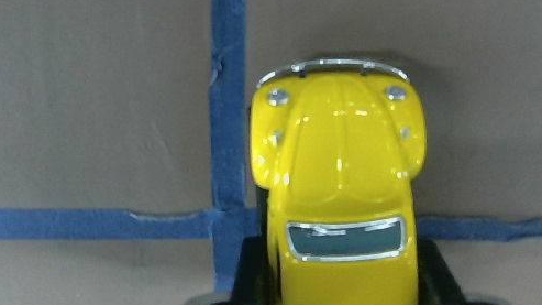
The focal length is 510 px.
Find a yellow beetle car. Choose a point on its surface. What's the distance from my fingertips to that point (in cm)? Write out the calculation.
Where the fingertips would meet: pixel (338, 268), depth ≈ 16.0 cm
Yellow beetle car: pixel (338, 130), depth ≈ 12.7 cm
Forward = object depth − fingertip depth = 12.7 − 16.0 = -3.3 cm
Right of the fingertips ≈ -0.3 cm
Down from the fingertips ≈ -4.7 cm
Distance = √(forward² + right² + down²) = √((-3.3)² + (-0.3)² + (-4.7)²) = 5.8 cm
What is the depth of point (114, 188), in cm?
15.5
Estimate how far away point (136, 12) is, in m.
0.147
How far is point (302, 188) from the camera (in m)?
0.124
